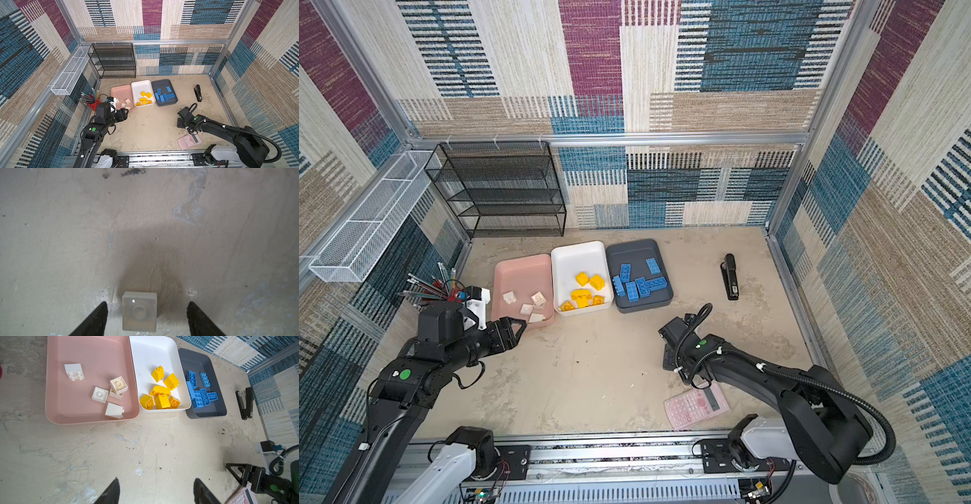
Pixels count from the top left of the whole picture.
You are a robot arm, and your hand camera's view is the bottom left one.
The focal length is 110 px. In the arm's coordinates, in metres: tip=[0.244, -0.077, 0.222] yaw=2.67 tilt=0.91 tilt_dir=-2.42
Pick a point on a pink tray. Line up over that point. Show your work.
Pink tray: at (88, 346)
Where the gripper would land: (117, 471)
Error right in the image ≈ -0.113 m
Error up in the image ≈ 0.310 m
Image right, in the arm's axes = (cos(yaw), sin(yaw)) = (cos(2.67), sin(2.67)) = (-0.891, 0.454)
Image up, in the arm's axes = (-sin(yaw), cos(yaw)) = (-0.454, -0.891)
Move = error right × image right + error up × image up = -0.113 × (-0.891, 0.454) + 0.310 × (-0.454, -0.891) = (-0.040, -0.328) m
New position = tip + move = (0.244, -0.077) + (-0.040, -0.328) = (0.204, -0.405) m
Length of the move = √((-0.040)² + (-0.328)²) = 0.330 m
Lined up before the move (within 0.02 m)? 0.330 ≥ 0.02, so no
